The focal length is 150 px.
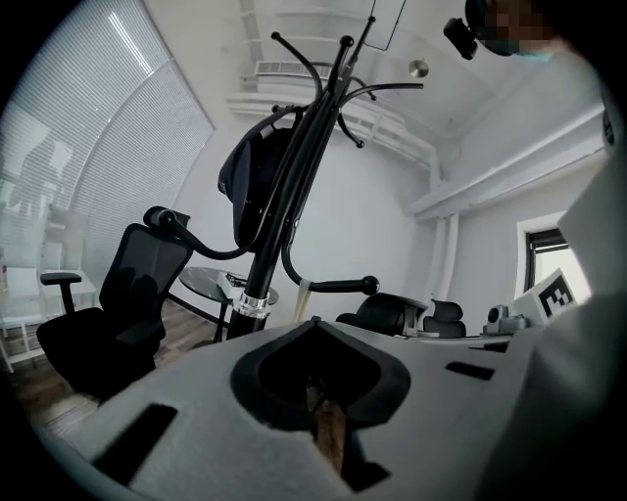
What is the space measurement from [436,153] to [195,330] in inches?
134.29

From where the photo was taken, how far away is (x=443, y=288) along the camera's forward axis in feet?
3.785

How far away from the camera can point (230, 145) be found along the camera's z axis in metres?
1.636

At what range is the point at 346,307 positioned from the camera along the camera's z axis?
61.30 inches

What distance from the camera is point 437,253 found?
1.336 metres

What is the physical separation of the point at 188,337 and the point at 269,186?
1740mm

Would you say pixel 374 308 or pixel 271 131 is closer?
pixel 271 131

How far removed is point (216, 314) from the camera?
152.2 cm

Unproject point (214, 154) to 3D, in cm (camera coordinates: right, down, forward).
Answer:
(-134.8, -128.2, 156.8)

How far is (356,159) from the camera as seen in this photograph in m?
1.751

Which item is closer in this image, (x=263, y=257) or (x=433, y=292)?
(x=263, y=257)

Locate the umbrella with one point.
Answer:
(253, 181)

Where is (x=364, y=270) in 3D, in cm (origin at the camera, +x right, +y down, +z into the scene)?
(57.2, 24.5, 161.1)

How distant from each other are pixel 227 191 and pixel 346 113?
76.35 inches

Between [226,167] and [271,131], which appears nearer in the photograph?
[226,167]

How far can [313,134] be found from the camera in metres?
0.200

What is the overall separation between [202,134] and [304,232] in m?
1.791

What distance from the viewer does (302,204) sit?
193 millimetres
